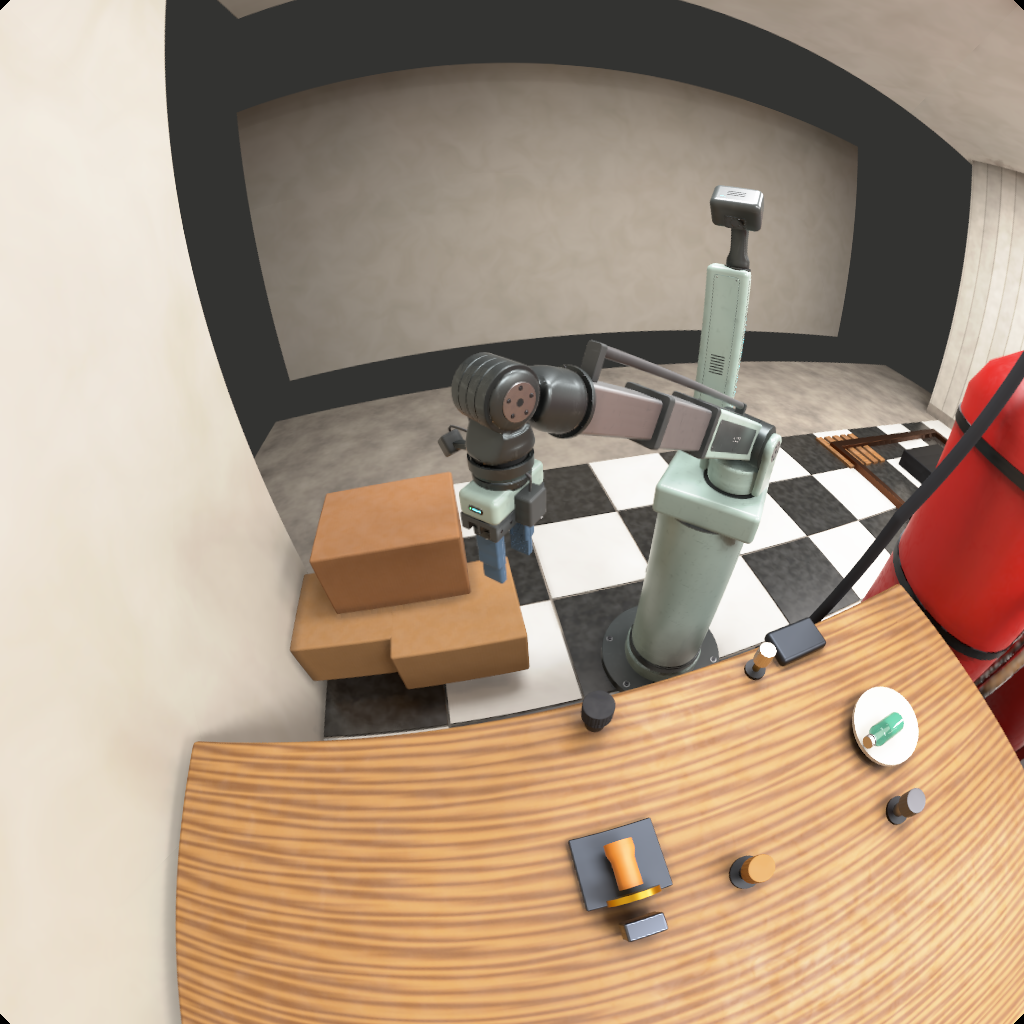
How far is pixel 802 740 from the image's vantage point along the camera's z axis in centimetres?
57.0

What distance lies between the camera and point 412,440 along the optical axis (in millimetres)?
3087

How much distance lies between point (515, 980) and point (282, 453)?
3545 mm

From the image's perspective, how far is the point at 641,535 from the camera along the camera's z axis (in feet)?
7.00

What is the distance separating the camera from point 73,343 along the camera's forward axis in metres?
0.46

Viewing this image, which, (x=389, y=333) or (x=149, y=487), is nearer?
(x=149, y=487)

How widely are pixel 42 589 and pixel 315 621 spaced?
3.506 feet

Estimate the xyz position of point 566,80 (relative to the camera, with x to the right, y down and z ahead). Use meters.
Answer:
(0.588, -4.655, 2.969)

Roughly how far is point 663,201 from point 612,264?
3.547ft

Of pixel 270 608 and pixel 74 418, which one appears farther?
pixel 270 608

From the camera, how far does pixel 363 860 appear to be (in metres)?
0.49

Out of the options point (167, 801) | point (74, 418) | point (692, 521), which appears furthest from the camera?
point (692, 521)

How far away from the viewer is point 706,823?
49.9 centimetres

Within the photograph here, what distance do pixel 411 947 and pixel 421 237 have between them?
5115 millimetres

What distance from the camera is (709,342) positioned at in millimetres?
976

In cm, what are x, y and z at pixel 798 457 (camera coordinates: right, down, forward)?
(206.0, -39.2, 262.0)

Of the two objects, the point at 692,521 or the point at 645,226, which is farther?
the point at 645,226

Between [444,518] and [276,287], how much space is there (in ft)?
14.13

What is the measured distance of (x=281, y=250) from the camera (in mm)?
3649

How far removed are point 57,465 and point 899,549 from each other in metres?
1.97

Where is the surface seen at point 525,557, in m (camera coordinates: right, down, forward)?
(0.065, 0.219, 2.073)

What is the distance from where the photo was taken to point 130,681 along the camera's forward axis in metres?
0.54

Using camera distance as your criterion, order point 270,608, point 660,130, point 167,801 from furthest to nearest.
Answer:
point 660,130, point 270,608, point 167,801
